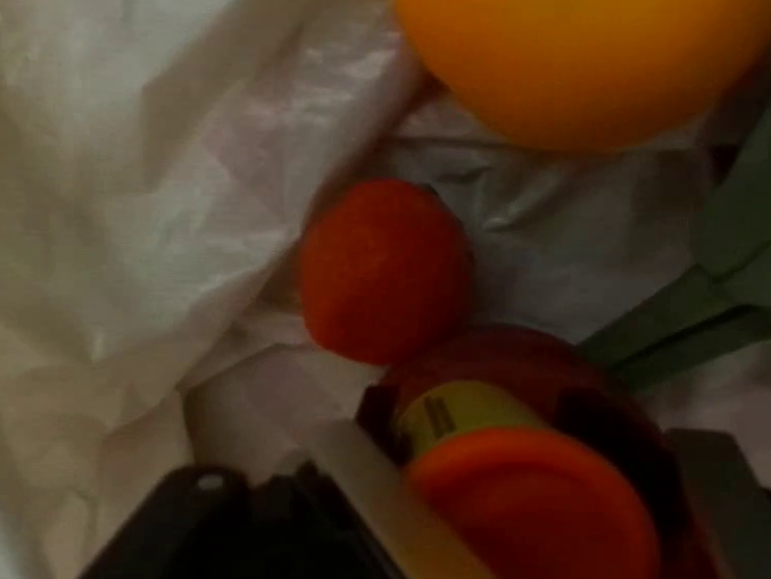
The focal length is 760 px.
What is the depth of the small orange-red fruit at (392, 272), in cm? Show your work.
Actual size ≈ 4.6 cm
Endpoints: (295, 272), (473, 272)
Size in the image = 473 − 295 = 178 px
Depth = focal length × actual size / size in the image = 760 × 4.6 / 178 = 19.6 cm
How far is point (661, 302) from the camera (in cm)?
18.7
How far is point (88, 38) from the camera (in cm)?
17.9
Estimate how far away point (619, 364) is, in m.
0.196
